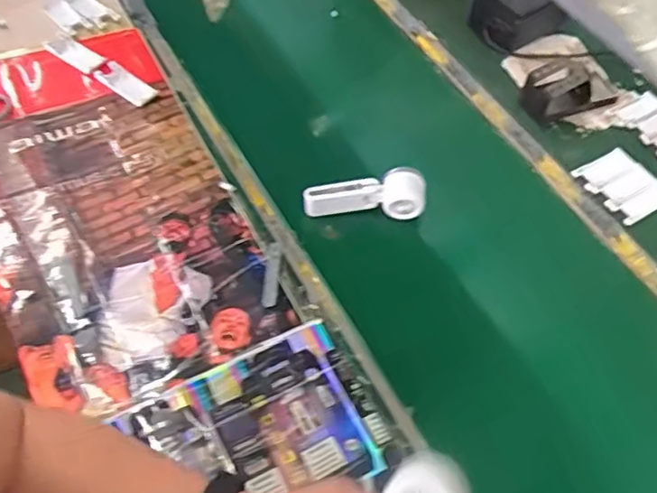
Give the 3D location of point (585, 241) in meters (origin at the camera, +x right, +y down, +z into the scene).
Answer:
(0.444, -0.009, 1.046)

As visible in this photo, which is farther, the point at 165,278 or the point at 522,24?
the point at 522,24

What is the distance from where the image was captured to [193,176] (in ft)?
2.910

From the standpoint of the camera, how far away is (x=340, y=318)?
0.783 meters

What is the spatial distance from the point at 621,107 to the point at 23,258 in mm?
934

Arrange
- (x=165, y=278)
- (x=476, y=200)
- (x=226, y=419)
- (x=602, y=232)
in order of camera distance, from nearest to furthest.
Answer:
1. (x=226, y=419)
2. (x=165, y=278)
3. (x=602, y=232)
4. (x=476, y=200)

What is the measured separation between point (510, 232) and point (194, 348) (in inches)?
24.88

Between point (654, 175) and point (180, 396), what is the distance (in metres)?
0.759

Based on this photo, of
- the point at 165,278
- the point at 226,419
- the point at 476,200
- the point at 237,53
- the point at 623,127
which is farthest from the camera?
the point at 237,53

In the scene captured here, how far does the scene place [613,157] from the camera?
948mm

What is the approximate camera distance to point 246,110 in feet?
5.818

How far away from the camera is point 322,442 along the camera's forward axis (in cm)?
67.9

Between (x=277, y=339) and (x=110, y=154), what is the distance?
384mm

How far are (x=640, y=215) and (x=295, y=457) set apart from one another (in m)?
0.611

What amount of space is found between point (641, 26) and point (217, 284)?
638mm

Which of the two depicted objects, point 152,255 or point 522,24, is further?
point 522,24

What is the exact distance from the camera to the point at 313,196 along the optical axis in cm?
84.9

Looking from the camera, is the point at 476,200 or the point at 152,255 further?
the point at 476,200

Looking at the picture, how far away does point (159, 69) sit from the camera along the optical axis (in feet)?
3.301

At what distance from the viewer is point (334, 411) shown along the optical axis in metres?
0.698

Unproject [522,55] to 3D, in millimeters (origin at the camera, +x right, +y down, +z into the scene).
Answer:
(347, -342, 1090)

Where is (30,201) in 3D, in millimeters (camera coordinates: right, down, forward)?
(-400, -60, 848)

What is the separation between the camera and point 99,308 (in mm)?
767
